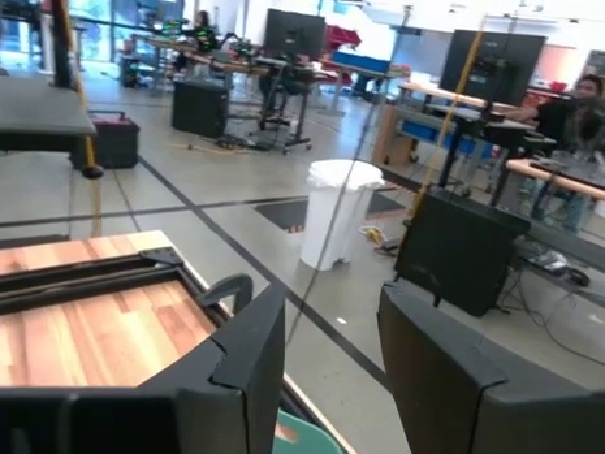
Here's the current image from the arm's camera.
* **deeper object, the point at x=376, y=73 vs the point at x=85, y=115:** the point at x=376, y=73
* **the point at x=181, y=190 observed depth:** 3.28 meters
* **distant one of the point at x=325, y=220, the point at x=26, y=276:** the point at x=325, y=220
* **depth to the point at x=318, y=73:** 4.51 meters
* **Distance (the point at x=181, y=190, the point at x=376, y=73):** 2.51 meters
* **distance from camera to the point at x=11, y=119:** 0.88 meters
* **real distance the point at x=85, y=115 to the point at x=325, y=220:** 1.60 meters
